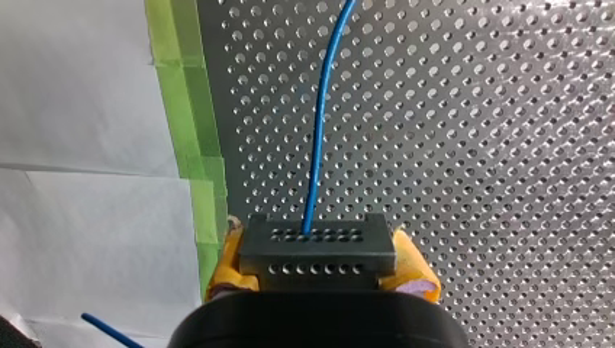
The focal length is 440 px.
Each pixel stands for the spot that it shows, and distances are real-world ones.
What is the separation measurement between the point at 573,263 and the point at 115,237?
52.1 cm

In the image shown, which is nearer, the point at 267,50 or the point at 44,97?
the point at 267,50

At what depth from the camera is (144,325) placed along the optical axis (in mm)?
585

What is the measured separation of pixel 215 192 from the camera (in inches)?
18.89

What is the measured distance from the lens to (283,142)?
0.448 metres

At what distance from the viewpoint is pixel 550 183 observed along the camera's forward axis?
43.6 centimetres

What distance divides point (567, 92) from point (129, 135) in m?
0.431

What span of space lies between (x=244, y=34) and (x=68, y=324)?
0.486 meters

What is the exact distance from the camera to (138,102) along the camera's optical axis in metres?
0.447

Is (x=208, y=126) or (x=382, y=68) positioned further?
(x=208, y=126)

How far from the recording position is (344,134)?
43.6cm

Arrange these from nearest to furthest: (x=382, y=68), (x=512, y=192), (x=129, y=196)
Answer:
(x=382, y=68)
(x=512, y=192)
(x=129, y=196)

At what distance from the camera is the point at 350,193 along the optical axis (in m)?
0.466

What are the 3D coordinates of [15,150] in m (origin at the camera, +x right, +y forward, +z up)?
(-0.333, 0.496, 0.041)

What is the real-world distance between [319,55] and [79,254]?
1.284ft

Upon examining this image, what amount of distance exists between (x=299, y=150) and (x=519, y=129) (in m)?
0.213

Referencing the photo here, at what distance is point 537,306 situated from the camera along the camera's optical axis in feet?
1.630

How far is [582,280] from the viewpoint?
477mm

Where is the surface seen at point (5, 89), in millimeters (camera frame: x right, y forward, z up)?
(-322, 461, 103)

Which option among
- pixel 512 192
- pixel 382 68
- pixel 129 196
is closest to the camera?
pixel 382 68

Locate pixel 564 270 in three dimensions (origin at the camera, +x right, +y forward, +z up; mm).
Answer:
(276, 475, -91)

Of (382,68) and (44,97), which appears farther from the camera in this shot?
(44,97)

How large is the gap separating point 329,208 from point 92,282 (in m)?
0.335
